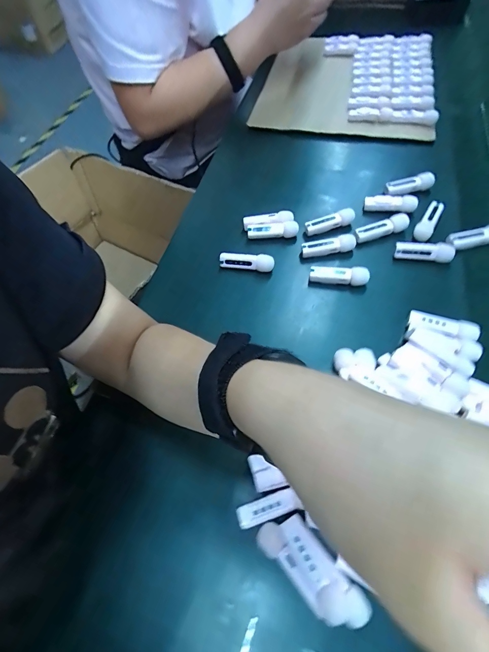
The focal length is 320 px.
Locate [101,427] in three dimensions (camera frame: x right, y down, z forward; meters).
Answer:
(-0.124, 0.088, 0.278)

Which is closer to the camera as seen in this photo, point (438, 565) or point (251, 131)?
point (438, 565)

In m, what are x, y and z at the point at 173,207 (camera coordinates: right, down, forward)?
(-0.151, -0.252, 0.681)

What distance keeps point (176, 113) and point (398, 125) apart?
1.232 feet

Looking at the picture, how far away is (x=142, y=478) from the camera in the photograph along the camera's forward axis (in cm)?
27.6

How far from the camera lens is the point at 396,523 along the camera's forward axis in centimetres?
8.1

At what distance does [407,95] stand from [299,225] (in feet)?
1.166

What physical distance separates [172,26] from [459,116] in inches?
17.91

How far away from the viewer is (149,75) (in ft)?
1.544

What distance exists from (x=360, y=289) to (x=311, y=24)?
454 mm

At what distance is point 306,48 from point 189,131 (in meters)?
0.316

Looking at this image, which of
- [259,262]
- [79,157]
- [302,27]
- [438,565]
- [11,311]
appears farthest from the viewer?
[79,157]

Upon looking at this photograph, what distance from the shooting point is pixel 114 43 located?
0.434 m

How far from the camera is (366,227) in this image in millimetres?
393

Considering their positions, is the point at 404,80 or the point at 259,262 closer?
the point at 259,262

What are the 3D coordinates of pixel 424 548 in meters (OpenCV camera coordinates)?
(0.043, 0.054, 0.077)

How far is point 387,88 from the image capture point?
0.550m

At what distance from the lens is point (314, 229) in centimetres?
40.7

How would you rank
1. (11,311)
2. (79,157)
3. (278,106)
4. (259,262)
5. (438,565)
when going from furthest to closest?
(278,106) > (79,157) > (259,262) > (11,311) > (438,565)

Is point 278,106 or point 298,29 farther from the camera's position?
point 278,106

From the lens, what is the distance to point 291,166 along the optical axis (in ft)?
1.683

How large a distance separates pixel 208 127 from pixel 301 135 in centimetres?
19.5

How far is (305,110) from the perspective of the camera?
74.7 centimetres
